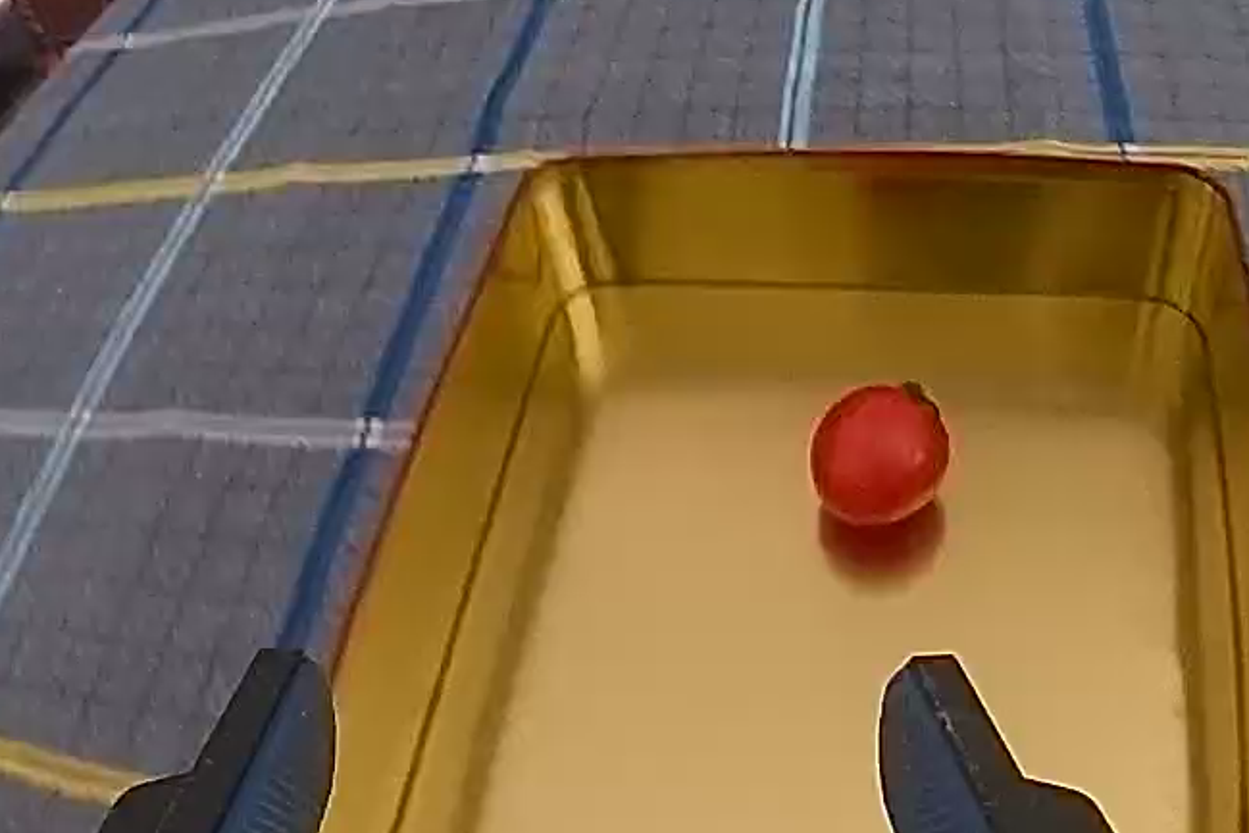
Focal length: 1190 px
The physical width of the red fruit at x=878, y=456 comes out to three centimetres.
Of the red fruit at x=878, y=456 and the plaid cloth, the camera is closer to the red fruit.
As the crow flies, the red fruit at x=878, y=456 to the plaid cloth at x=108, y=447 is twenty-two centimetres.
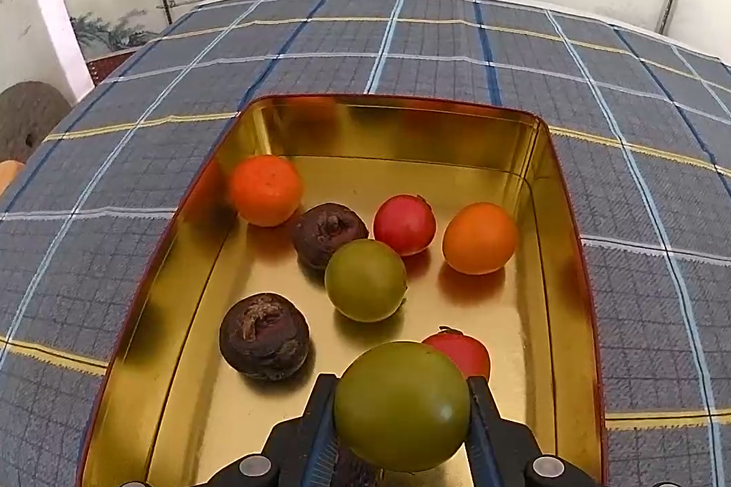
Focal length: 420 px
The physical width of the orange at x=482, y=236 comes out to four centimetres.
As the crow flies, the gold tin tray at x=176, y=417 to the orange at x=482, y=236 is seventeen centimetres.
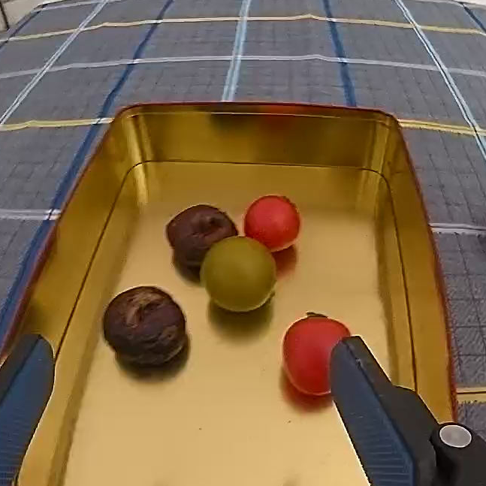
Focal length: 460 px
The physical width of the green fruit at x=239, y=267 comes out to four centimetres.
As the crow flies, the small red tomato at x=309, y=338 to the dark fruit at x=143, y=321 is seven centimetres.
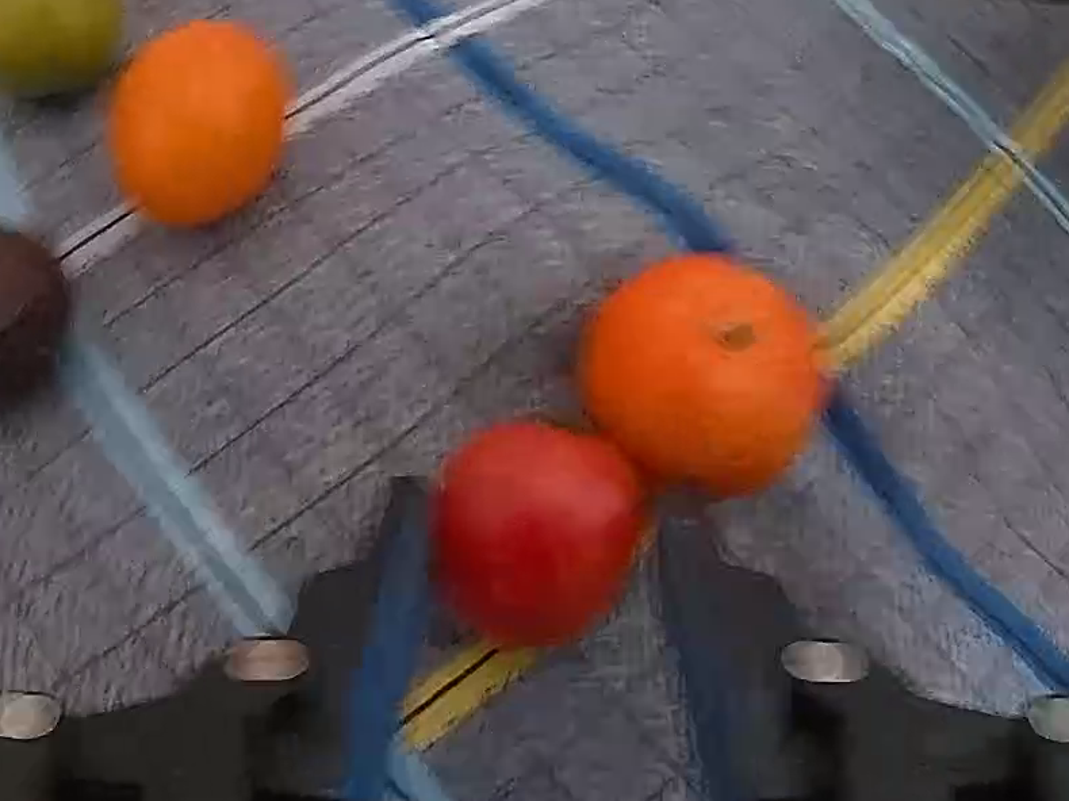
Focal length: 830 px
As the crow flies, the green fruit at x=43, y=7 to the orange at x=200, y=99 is five centimetres.
